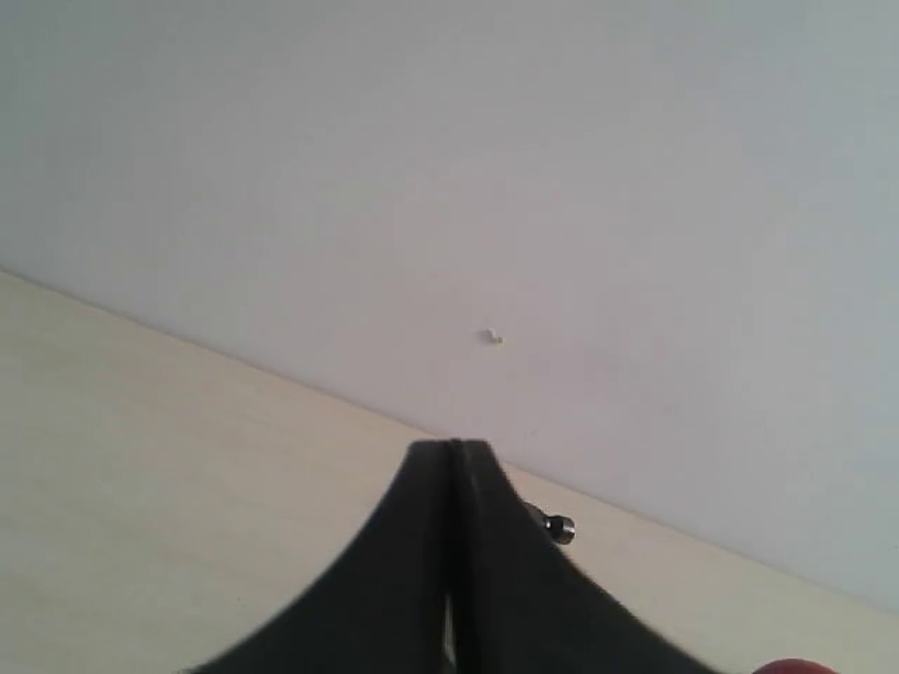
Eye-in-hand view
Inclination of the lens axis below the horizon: 17°
